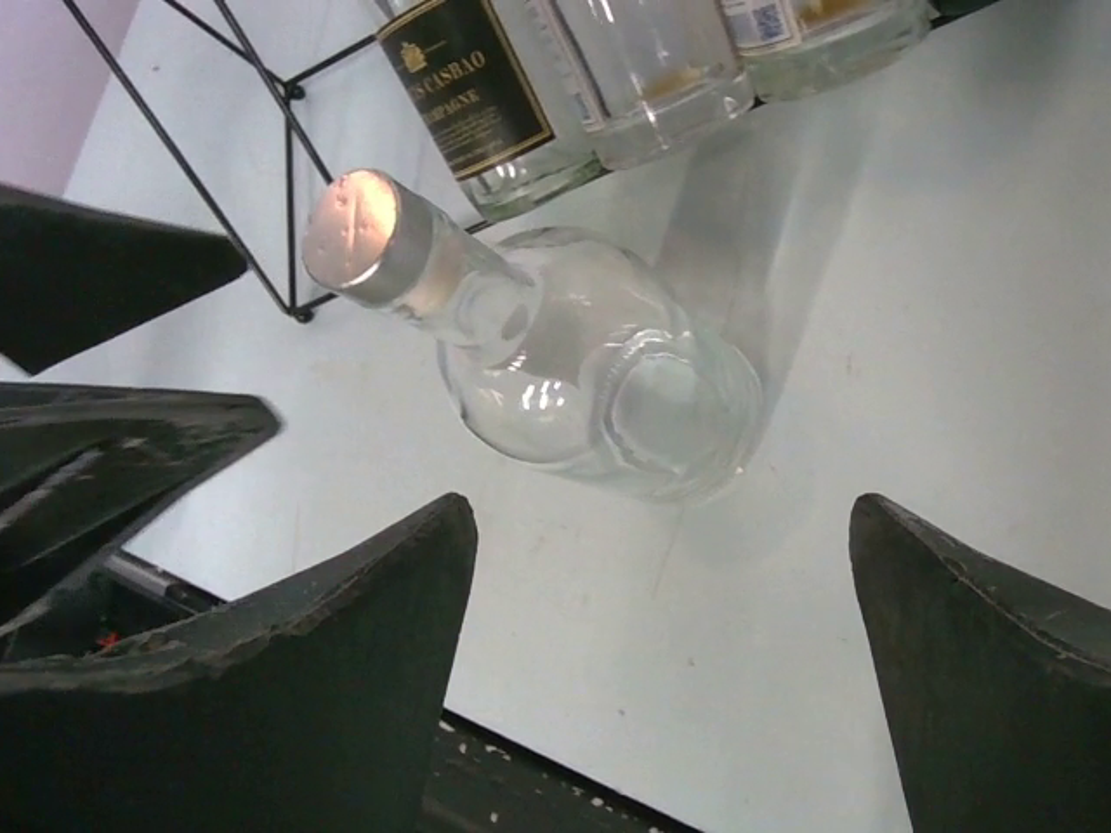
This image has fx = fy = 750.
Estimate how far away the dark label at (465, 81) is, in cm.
38.9
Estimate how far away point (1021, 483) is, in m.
0.326
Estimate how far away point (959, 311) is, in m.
0.351
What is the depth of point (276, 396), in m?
0.515
